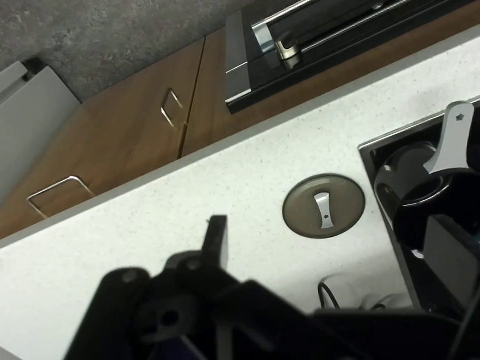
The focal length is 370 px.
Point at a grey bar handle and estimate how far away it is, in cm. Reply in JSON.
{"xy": [71, 178], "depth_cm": 59.3}
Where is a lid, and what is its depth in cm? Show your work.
Location: (325, 203)
Edge pixels: (284, 219), (363, 193)
Size in pixels = sqrt((363 - 284)^2 + (219 - 193)^2) = 83 px
Physical size: about 11.1 cm
Depth = focal length * physical size / size in pixels = 370 * 11.1 / 83 = 49.5 cm
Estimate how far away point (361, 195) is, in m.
0.48
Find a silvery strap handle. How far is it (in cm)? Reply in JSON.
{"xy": [449, 158], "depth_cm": 36.4}
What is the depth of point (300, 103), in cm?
48.1
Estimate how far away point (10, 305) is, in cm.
59.4
